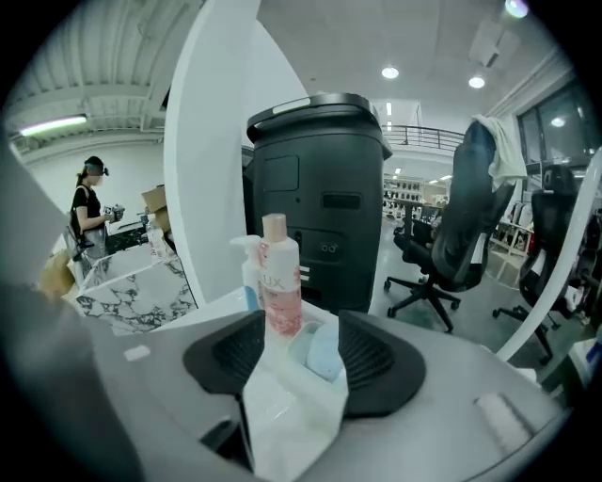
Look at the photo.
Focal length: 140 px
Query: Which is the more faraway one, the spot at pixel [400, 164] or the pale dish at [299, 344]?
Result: The spot at pixel [400, 164] sits farther back.
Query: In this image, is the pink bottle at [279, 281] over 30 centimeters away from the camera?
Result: no
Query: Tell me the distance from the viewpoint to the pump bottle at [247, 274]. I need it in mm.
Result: About 242 millimeters from the camera.
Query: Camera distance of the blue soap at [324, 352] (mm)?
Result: 190 millimeters, roughly.
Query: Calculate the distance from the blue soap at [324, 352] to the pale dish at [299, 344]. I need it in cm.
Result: My estimate is 4.3 centimeters.
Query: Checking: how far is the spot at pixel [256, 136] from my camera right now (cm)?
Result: Roughly 48.4 centimeters from the viewpoint.
